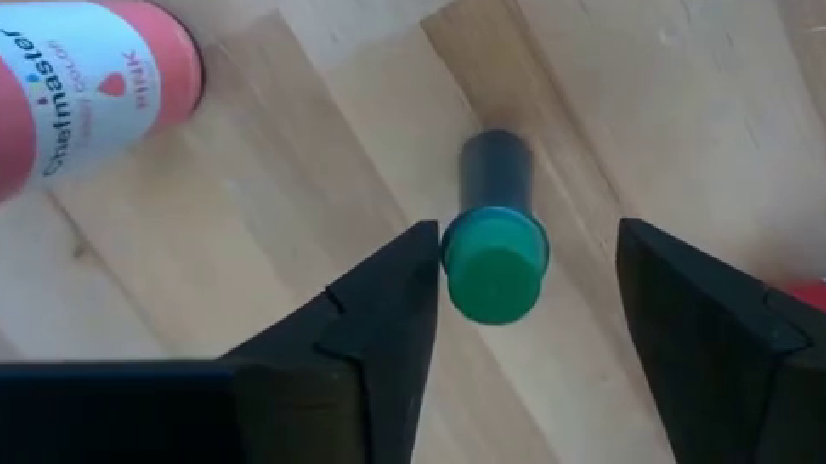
Does the end effector need a leftward or rightward shift to align with the pink bottle at [73, 72]?

left

How big is the gap between the gripper tips and the green cap at [497, 240]? Round it.

2 centimeters

Depth to the pink bottle at [73, 72], please. Round it.

10 centimeters

